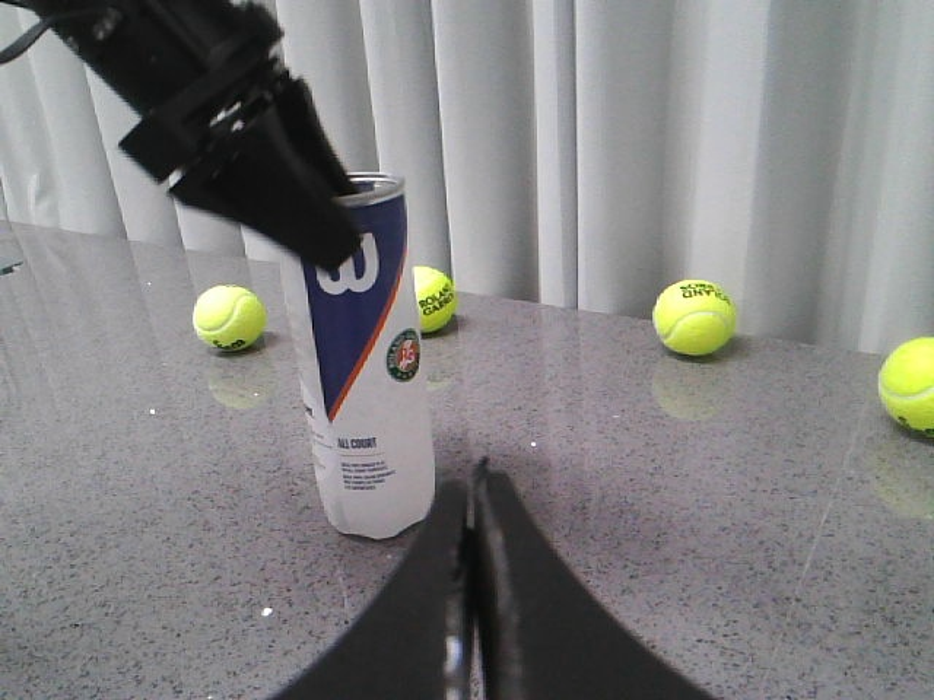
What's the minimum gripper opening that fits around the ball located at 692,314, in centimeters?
6.6

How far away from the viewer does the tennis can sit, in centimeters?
36.5

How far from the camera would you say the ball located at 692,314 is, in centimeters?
59.9

